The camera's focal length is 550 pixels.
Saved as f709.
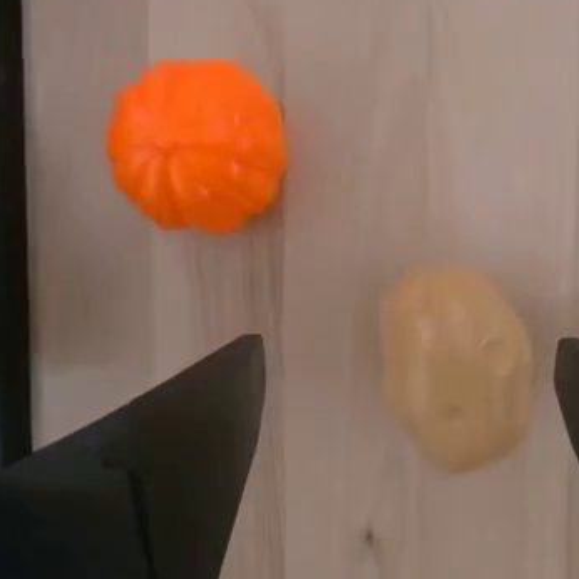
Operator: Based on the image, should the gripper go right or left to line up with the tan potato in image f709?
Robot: right
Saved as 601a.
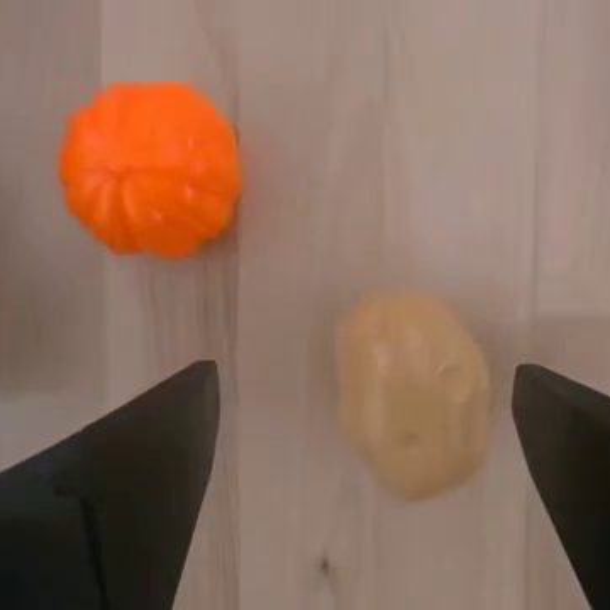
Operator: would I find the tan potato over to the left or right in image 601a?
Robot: right
